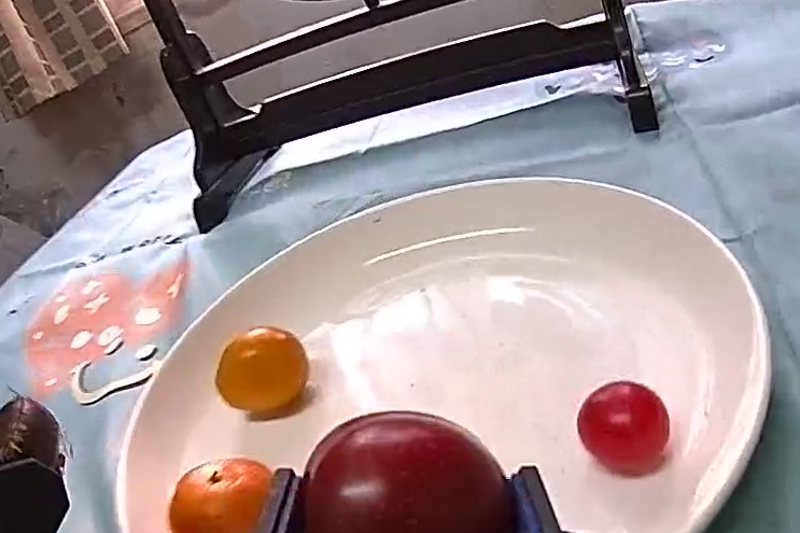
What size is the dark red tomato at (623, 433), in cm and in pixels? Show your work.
Physical size ≈ 3.0 cm
Edges: (623, 381), (623, 474)
Size in pixels = 474 - 381 = 93 px
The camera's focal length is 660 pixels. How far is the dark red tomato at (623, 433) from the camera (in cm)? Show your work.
Depth = focal length * physical size / size in pixels = 660 * 3.0 / 93 = 21.3 cm
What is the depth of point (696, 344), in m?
0.232
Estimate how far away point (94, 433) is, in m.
0.337
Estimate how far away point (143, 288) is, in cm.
45.3
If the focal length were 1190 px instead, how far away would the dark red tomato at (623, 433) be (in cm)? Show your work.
Depth = focal length * physical size / size in pixels = 1190 * 3.0 / 93 = 38.4 cm
